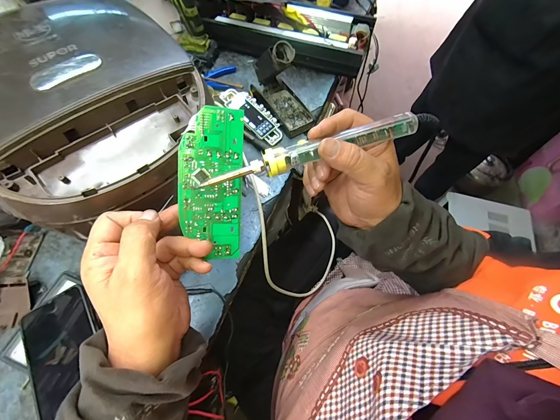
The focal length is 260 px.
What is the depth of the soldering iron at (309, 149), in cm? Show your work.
Opposite edges: (199, 184), (438, 124)
Real size parallel to the image plane ≈ 22.9 cm
Size in the image = √((438 − 199)² + (184 − 124)²) = 246 px
Depth = focal length × real size ÷ size in the image = 260 × 22.9 ÷ 246 = 24.2 cm
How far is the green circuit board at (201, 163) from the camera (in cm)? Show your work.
Opposite edges: (211, 106), (208, 259)
Real size parallel to the image plane ≈ 15.8 cm
Size in the image = √((211 − 208)² + (259 − 106)²) = 153 px
Depth = focal length × real size ÷ size in the image = 260 × 15.8 ÷ 153 = 26.8 cm
